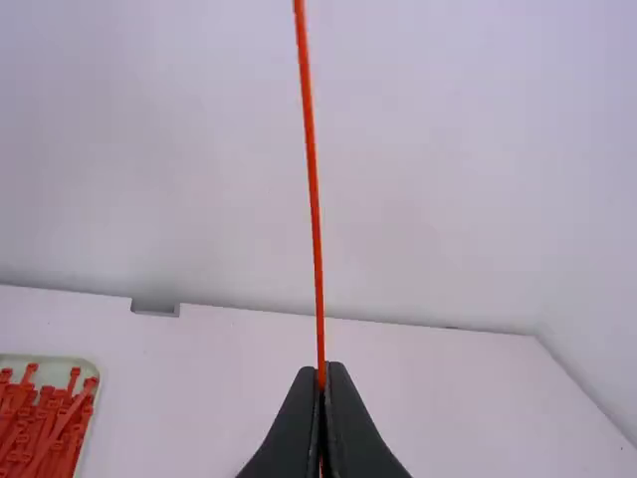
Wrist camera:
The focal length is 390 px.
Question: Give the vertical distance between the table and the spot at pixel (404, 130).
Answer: 33.2 cm.

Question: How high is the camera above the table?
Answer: 41.1 cm.

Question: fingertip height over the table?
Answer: 33.9 cm.

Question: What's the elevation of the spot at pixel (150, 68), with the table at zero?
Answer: 31.0 cm.

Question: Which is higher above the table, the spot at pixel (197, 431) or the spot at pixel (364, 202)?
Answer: The spot at pixel (364, 202).

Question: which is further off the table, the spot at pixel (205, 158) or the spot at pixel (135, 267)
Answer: The spot at pixel (205, 158).

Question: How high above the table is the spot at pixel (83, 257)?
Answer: 4.3 cm.

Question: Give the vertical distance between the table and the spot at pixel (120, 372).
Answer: 0.0 cm.

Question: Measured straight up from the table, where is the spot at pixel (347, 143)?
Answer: 29.2 cm.

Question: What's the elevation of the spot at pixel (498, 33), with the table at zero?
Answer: 48.8 cm.

